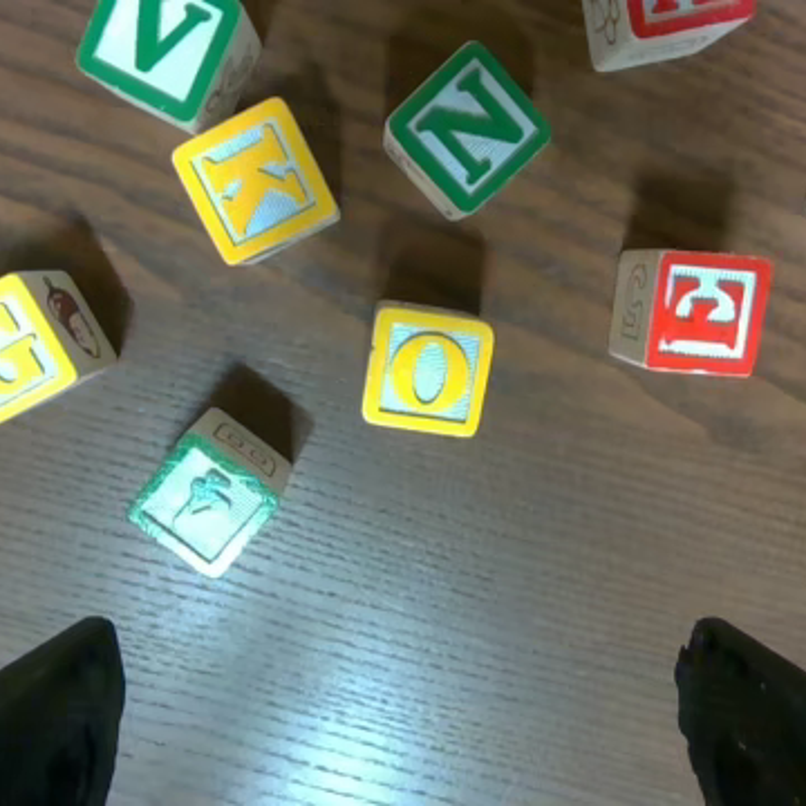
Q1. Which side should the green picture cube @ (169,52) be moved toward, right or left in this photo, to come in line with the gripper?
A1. right

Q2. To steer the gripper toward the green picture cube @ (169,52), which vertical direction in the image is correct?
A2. up

